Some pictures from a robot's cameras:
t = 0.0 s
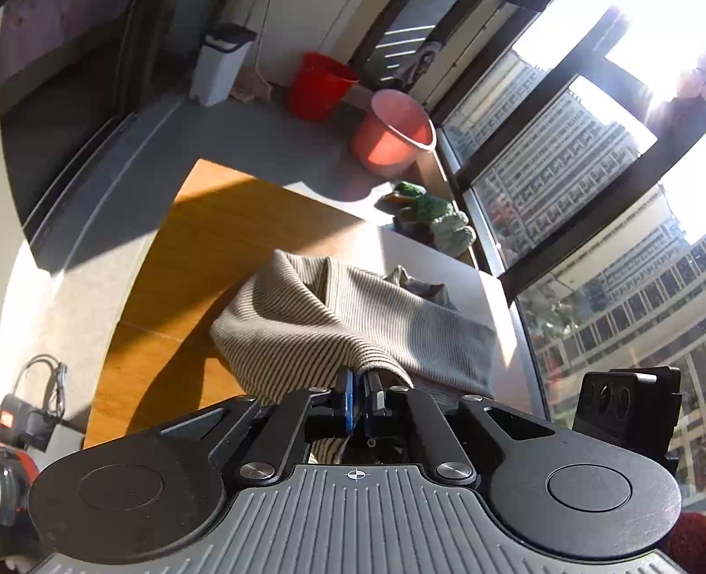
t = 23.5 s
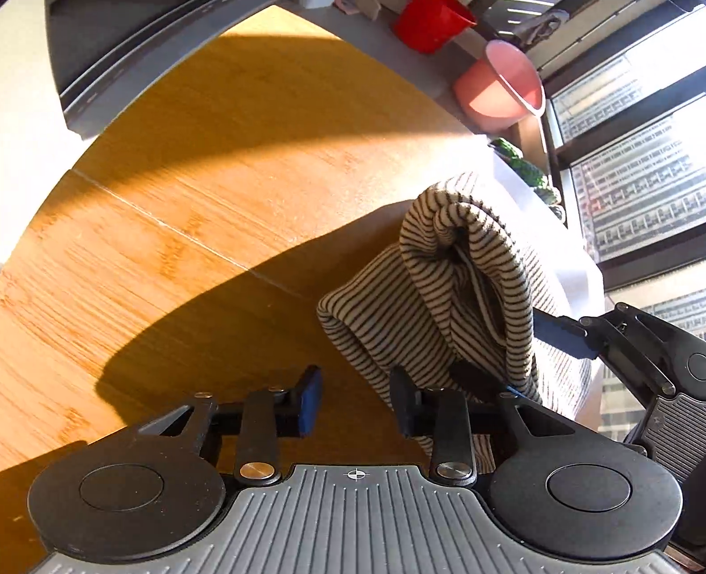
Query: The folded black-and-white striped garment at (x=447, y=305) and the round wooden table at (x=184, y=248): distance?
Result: ~14 centimetres
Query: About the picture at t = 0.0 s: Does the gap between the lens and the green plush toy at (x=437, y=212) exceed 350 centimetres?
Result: No
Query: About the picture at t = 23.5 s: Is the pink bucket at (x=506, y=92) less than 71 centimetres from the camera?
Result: No
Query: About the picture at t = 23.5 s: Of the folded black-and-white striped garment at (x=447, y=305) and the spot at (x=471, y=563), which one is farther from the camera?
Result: The folded black-and-white striped garment at (x=447, y=305)
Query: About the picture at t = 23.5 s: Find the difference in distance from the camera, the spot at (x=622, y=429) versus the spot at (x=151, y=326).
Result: ~50 centimetres
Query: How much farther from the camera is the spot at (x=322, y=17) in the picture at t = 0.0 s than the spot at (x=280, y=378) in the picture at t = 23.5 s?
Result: 122 centimetres
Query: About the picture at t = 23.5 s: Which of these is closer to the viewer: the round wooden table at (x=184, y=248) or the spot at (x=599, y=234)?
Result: The round wooden table at (x=184, y=248)
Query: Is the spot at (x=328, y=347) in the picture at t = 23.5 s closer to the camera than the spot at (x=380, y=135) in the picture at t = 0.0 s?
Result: Yes
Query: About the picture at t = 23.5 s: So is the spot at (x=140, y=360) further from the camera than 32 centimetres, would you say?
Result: No
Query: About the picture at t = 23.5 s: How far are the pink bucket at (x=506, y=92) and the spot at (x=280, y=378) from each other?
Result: ~145 centimetres
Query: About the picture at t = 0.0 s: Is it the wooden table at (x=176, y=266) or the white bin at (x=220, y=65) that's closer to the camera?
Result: The wooden table
